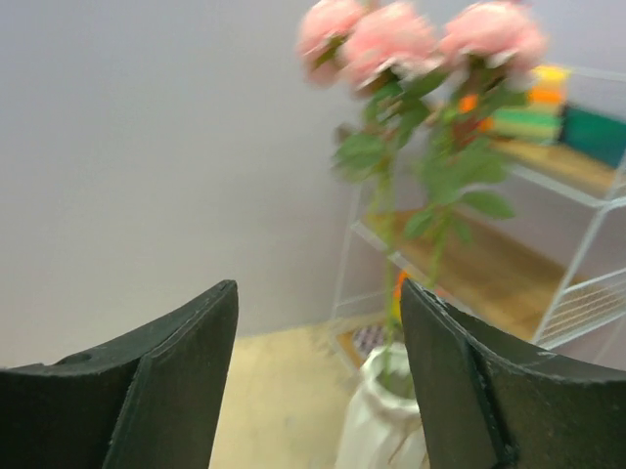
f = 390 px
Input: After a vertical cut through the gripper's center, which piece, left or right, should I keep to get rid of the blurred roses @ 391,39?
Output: left
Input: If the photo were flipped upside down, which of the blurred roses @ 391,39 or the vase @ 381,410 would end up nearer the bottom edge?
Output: the blurred roses
